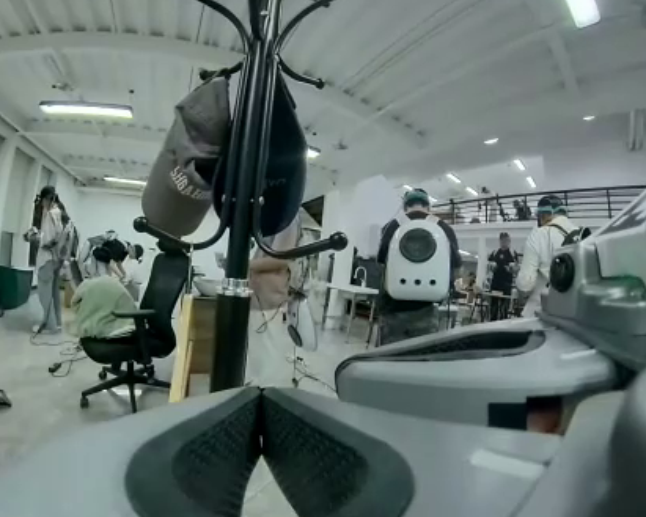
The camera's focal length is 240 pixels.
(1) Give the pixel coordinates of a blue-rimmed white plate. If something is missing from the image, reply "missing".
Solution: missing
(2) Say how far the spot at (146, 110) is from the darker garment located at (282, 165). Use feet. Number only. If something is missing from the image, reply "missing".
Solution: 11.4
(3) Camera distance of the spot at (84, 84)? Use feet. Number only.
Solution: 4.9
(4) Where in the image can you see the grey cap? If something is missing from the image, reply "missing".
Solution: (186, 172)
